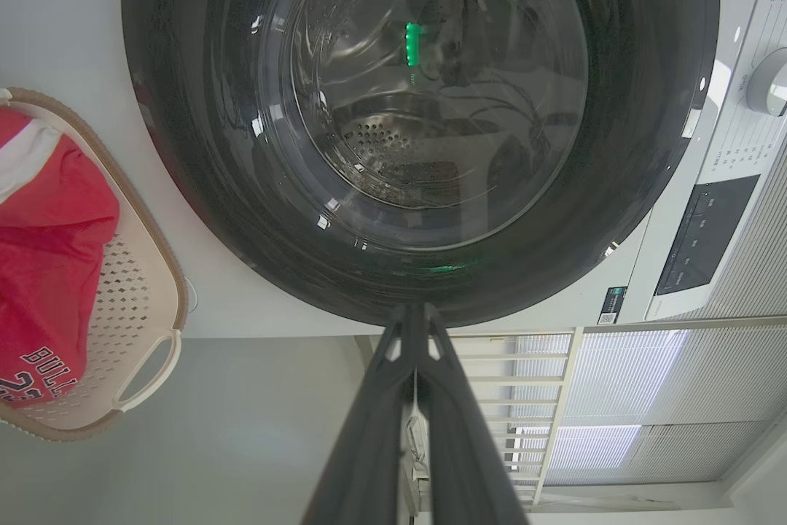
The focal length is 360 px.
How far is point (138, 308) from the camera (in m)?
0.463
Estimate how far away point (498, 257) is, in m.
0.407
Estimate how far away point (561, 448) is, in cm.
241.3
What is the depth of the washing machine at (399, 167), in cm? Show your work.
Physical size ≈ 64.3 cm
Edges: (167, 167), (769, 167)
Size in pixels = 769 - 167 = 602 px
Depth = focal length * physical size / size in pixels = 360 * 64.3 / 602 = 38.5 cm
